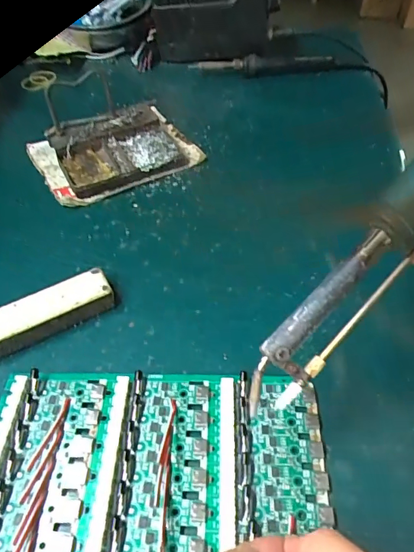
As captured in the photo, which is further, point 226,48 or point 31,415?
point 226,48

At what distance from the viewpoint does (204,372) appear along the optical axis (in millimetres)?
273

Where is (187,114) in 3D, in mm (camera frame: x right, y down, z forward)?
(-21, -177, 471)

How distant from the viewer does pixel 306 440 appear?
23.9 cm

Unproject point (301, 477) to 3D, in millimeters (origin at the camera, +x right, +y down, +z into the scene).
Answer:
(50, 107, 227)

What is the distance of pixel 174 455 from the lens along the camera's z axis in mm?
235

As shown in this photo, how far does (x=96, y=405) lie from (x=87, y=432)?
1.7 centimetres

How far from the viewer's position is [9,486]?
0.739ft

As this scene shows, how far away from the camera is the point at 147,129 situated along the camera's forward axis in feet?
1.443

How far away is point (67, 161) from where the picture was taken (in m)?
0.407

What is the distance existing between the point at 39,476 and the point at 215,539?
0.098 metres

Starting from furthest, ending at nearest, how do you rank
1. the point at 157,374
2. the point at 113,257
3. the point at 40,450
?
the point at 113,257 → the point at 157,374 → the point at 40,450

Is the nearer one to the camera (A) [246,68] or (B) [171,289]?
(B) [171,289]

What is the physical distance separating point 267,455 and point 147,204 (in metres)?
0.238

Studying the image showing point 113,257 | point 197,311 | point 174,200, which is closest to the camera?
point 197,311

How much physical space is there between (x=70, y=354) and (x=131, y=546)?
12.2 cm

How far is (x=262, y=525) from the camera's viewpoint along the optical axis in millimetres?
212

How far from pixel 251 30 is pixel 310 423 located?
0.482 meters

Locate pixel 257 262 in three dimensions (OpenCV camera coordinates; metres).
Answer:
(0.040, -0.010, 0.338)

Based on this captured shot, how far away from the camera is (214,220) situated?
1.205ft

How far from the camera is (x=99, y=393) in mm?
260

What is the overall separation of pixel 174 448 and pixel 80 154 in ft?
0.994

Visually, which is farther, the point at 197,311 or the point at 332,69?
the point at 332,69
